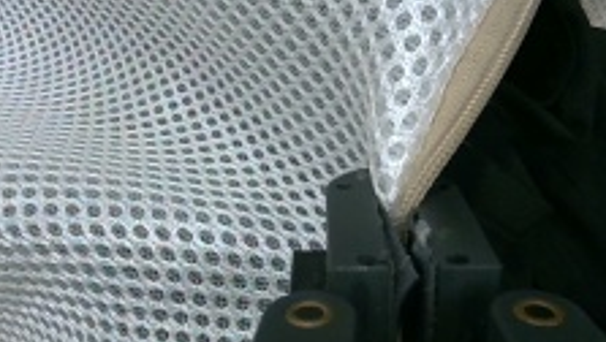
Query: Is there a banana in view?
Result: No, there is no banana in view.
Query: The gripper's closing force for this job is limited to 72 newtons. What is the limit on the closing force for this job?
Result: 72 newtons
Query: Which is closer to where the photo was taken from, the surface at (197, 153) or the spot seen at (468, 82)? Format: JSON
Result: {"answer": "spot seen at (468, 82)"}
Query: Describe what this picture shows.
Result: A close-up of white mesh fabric with a tan edge strip, with dark gripper fingers at the edge of the fabric and a dark area on the right.
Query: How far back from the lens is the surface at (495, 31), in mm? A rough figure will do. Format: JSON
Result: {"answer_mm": 101}
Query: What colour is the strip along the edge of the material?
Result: Tan or beige
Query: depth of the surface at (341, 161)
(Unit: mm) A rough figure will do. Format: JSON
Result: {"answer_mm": 127}
